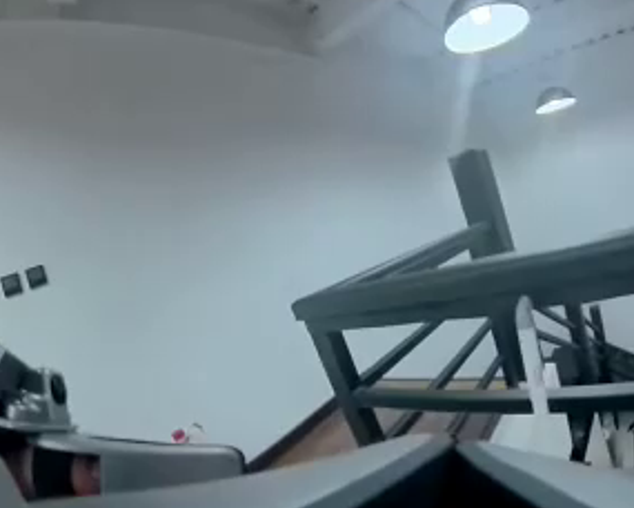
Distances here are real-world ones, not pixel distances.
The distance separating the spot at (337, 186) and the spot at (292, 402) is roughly 173 centimetres.
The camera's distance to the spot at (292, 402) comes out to 236 centimetres.
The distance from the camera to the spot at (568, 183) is 416 centimetres.
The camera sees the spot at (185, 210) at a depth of 214 centimetres.
